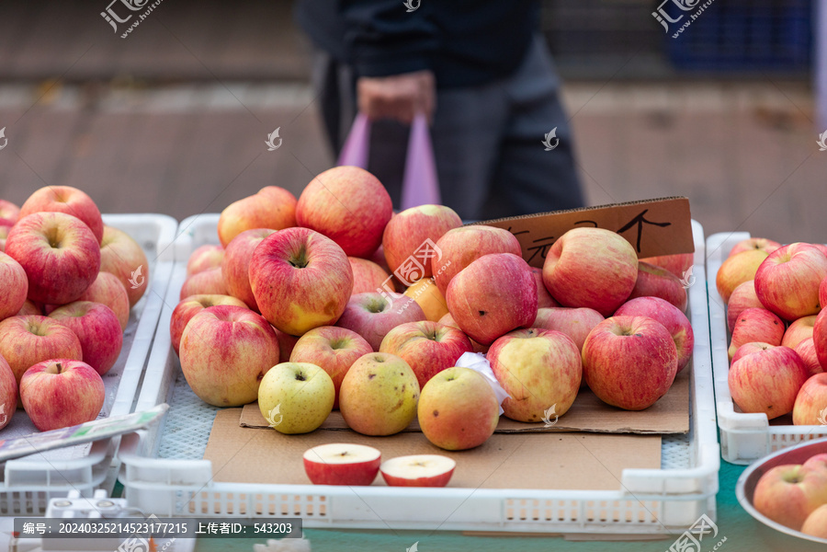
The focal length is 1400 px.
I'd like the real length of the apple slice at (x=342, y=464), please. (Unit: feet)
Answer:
0.2 ft
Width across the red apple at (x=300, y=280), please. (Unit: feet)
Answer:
0.3 ft
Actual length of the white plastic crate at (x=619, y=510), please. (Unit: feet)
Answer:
1.8 ft
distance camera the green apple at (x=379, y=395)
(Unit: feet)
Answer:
4.4 ft
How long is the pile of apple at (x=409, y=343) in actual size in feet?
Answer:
1.7 ft
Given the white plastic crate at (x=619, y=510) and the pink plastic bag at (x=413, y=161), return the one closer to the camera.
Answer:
The white plastic crate
